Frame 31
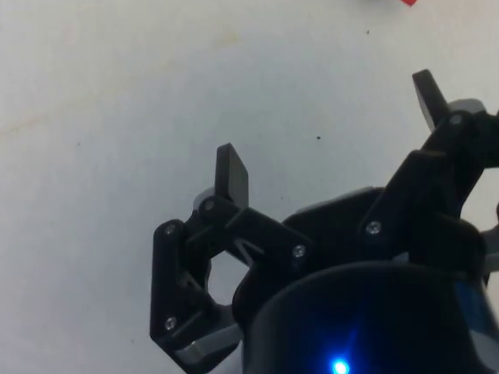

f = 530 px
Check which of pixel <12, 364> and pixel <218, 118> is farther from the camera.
pixel <12, 364>
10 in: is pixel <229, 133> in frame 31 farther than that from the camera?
yes
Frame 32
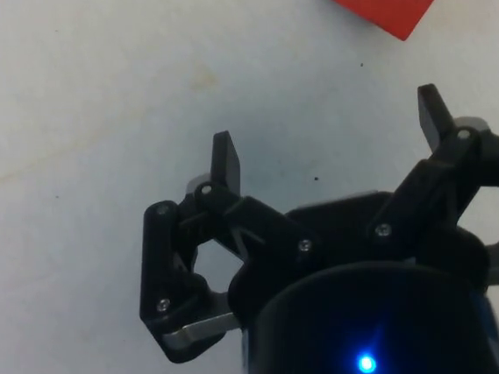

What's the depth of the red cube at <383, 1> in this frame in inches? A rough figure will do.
10
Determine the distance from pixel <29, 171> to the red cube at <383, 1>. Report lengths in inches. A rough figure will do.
10
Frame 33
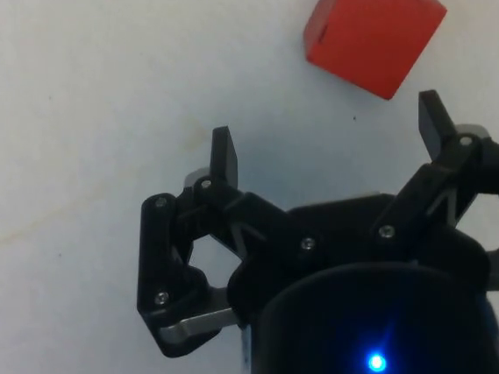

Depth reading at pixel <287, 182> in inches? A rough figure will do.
14
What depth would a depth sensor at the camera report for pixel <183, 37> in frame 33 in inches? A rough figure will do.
12
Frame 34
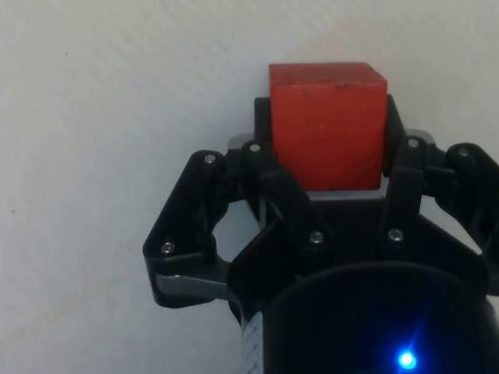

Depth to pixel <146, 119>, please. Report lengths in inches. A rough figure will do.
12
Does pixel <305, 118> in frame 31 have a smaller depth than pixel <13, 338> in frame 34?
no
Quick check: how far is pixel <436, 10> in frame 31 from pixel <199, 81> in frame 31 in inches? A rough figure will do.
7
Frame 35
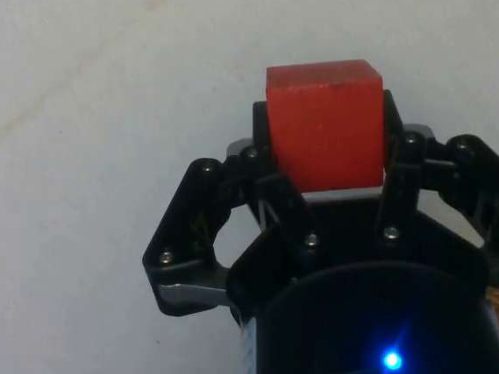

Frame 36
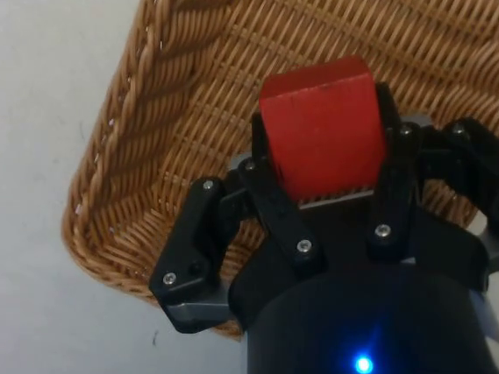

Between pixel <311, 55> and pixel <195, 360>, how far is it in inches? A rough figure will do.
10
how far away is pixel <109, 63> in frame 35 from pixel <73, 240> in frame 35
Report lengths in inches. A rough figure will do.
7
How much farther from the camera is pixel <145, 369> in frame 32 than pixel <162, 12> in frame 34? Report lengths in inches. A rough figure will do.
9
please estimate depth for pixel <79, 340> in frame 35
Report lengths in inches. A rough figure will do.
22
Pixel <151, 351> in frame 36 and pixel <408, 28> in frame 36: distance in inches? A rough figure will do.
12
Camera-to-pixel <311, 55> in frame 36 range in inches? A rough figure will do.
11
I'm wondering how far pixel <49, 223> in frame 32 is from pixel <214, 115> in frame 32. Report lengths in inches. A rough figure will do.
6
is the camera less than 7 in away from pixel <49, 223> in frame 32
no
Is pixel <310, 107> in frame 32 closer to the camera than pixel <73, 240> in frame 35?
yes
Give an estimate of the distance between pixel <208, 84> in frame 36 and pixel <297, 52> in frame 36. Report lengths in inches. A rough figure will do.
2
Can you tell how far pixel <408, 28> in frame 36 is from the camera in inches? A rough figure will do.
11
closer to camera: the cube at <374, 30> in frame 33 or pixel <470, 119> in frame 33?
cube at <374, 30> in frame 33
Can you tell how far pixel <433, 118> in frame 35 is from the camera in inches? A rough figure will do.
16
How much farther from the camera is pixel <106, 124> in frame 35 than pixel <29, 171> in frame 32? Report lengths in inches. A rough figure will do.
3
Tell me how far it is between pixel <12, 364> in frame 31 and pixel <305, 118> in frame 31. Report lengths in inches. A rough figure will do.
16
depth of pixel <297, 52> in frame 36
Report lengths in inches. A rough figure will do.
11
